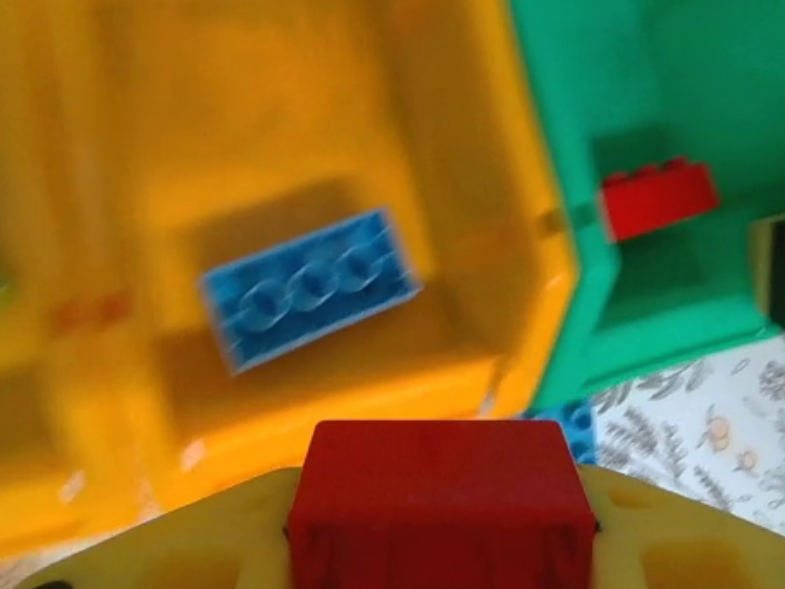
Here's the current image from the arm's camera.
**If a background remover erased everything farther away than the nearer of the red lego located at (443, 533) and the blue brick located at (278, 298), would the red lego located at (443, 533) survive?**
Yes.

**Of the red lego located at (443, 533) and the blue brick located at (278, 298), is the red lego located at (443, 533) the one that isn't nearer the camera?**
No.

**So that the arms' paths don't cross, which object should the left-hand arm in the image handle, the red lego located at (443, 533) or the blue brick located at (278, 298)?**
The blue brick.

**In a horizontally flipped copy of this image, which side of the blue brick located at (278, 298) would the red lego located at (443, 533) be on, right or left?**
Left.

